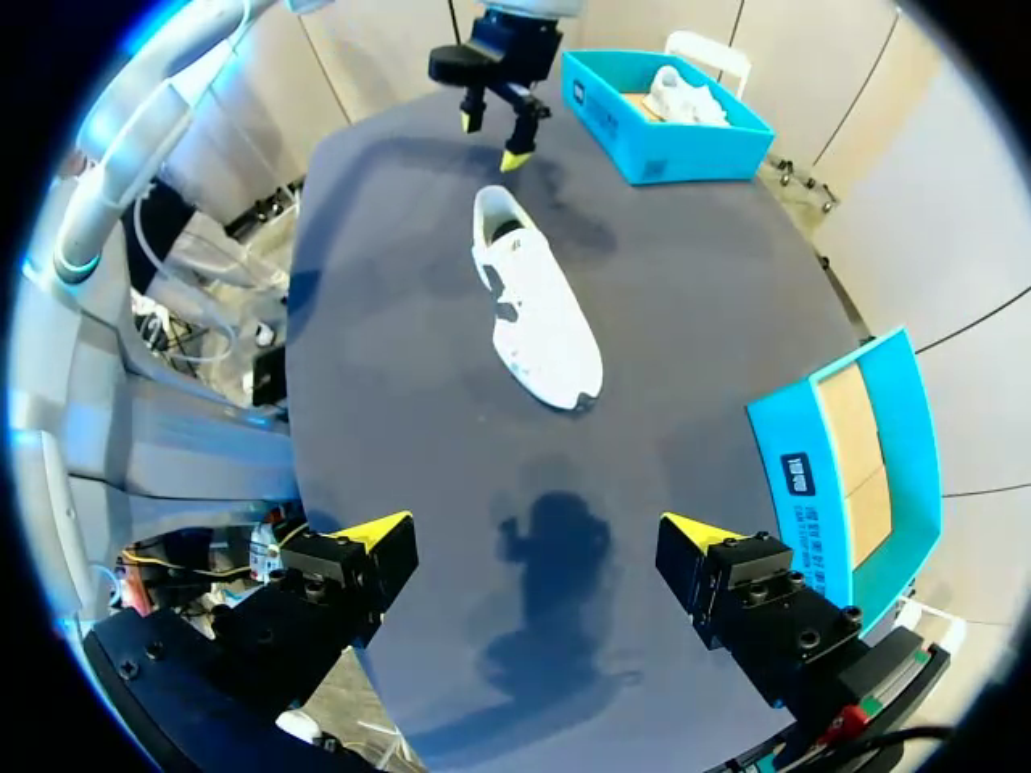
### How wide does the hand have to open to take the shoe (millimeters)? Roughly is fine.
90 millimetres.

### How far does the shoe lie from the point of view of this shot (millimeters)? Roughly is fine.
357 millimetres.

